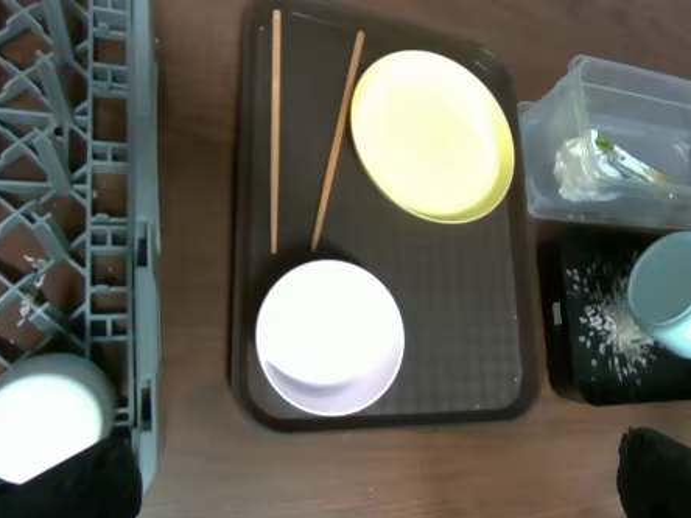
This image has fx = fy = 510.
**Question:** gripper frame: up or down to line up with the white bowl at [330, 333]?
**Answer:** Down

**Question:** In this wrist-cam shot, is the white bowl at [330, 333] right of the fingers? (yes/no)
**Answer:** No

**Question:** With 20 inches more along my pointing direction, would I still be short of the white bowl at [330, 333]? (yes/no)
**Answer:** No

